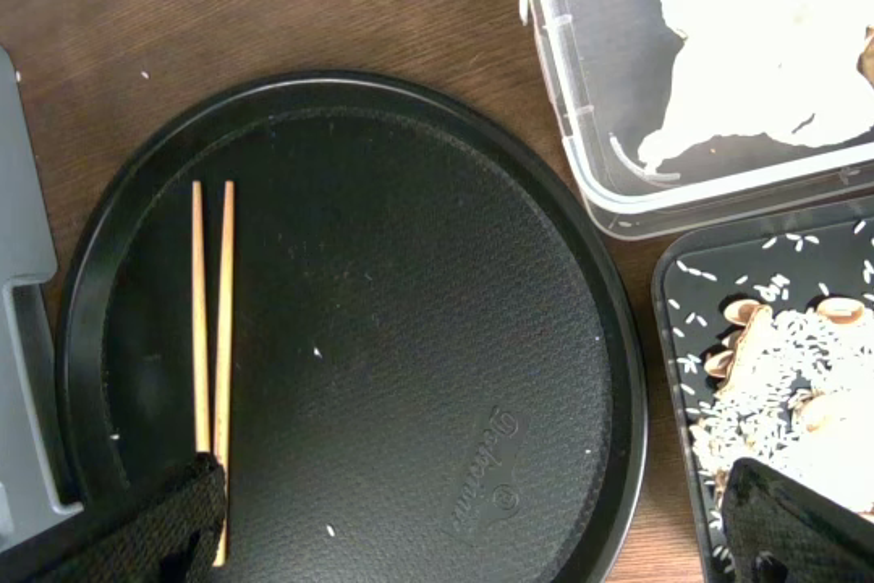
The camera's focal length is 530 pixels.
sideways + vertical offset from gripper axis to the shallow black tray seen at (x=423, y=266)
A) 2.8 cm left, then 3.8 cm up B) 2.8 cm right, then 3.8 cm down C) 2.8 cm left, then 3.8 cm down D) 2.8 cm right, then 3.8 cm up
C
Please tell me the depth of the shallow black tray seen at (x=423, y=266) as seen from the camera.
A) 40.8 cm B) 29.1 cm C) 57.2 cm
B
